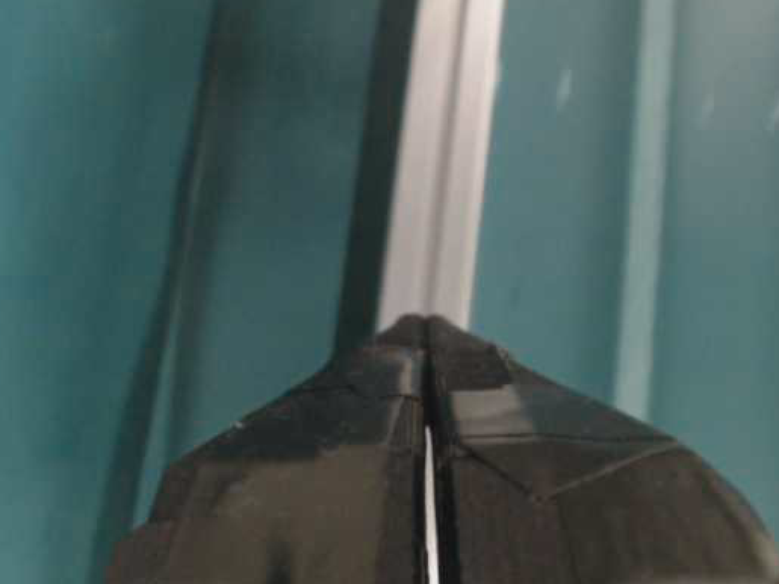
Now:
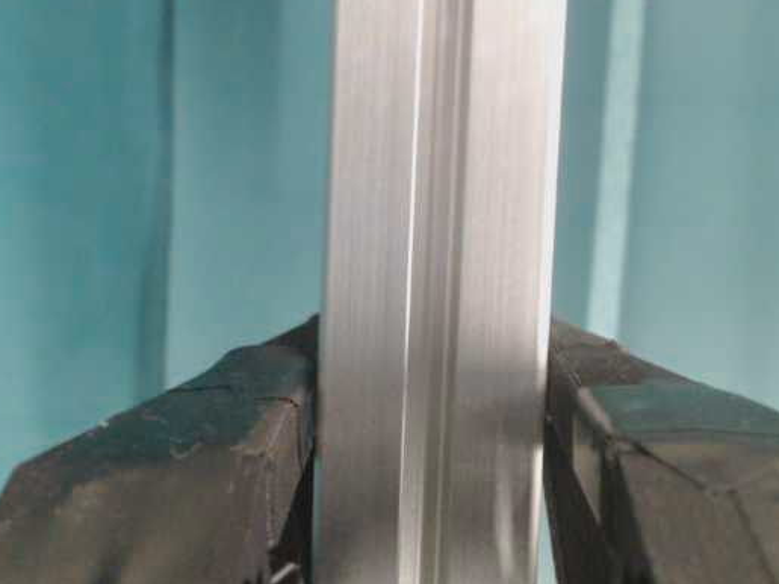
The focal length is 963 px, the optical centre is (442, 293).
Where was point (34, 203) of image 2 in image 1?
[11, 295]
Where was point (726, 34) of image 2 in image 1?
[753, 165]
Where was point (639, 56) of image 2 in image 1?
[664, 182]
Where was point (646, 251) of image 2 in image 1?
[673, 384]
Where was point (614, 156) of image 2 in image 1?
[638, 281]
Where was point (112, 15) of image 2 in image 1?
[128, 114]
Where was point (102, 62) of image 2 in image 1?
[109, 157]
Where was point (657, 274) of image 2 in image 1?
[685, 410]
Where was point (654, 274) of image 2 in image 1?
[682, 410]
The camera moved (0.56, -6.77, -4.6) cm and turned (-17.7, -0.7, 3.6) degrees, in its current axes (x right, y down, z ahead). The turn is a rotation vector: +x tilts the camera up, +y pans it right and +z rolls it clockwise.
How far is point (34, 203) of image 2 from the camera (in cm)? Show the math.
In image 1: (11, 295)
Lens distortion: small
Corrected for the turn = (11, 295) rotated by (17.7, 0.7, -3.6) degrees = (-2, 18)
Shift in y = 18 − 203 = -185 px
Pixels from centre = 18 − 293 = -275 px
Depth = (focal length × move down − pixels from centre × move ahead) ÷ shift = (963 × (-6.77) − (-275) × (-4.6)) ÷ (-185) = (-6519.51 − 1265) ÷ (-185) = -7784.51 ÷ (-185) = 42.1 cm
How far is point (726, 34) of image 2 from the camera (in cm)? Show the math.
In image 1: (753, 165)
Lens distortion: small
Corrected for the turn = (753, 165) rotated by (17.7, 0.7, -3.6) degrees = (778, -186)
Shift in y = -186 − 34 = -220 px
Pixels from centre = -186 − 293 = -479 px
Depth = (focal length × move down − pixels from centre × move ahead) ÷ shift = (963 × (-6.77) − (-479) × (-4.6)) ÷ (-220) = (-6519.51 − 2203.4) ÷ (-220) = -8722.91 ÷ (-220) = 39.6 cm
